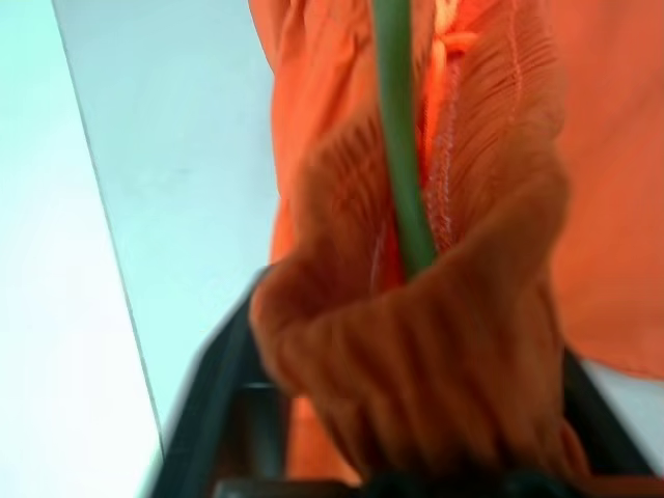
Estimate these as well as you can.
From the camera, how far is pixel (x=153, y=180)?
It's roughly 294 mm from the lens.
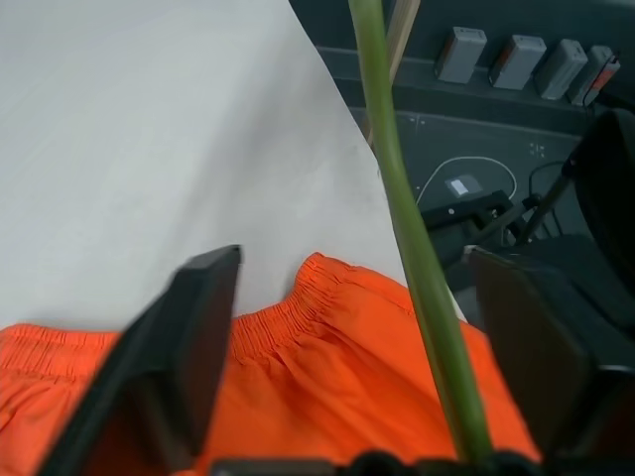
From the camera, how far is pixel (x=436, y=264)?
It's roughly 83 mm from the lens.
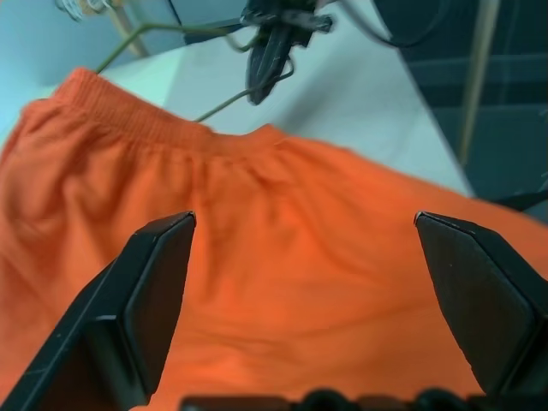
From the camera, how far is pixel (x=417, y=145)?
It's roughly 360 mm from the lens.
